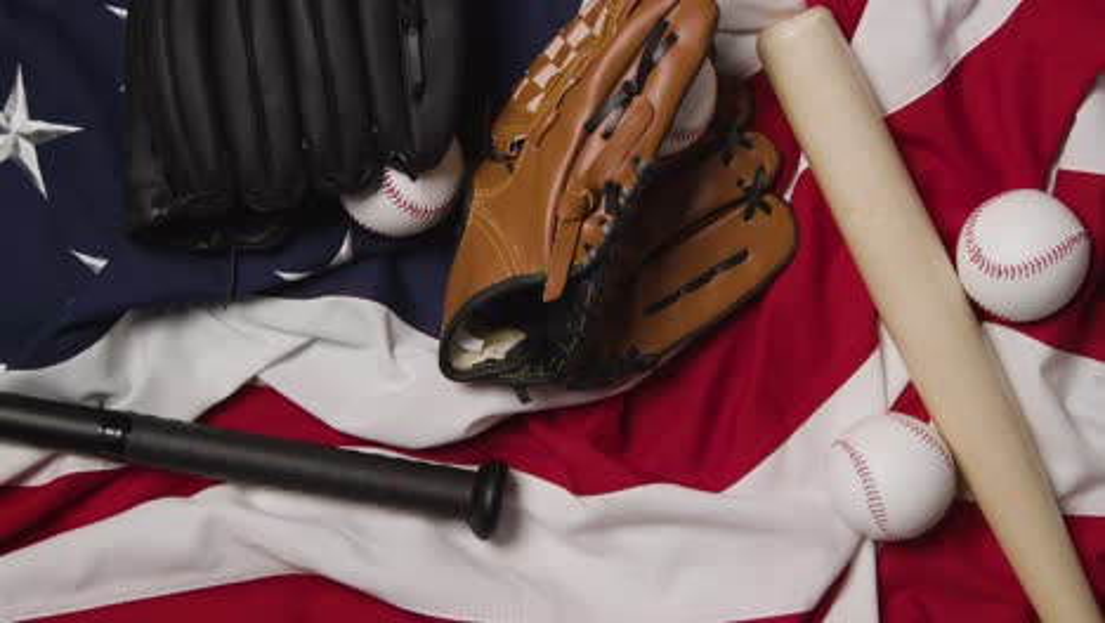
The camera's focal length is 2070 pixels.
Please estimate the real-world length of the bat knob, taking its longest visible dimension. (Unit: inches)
1.7
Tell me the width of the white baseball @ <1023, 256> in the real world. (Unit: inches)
2.9
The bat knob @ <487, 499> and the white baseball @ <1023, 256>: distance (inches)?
13.1
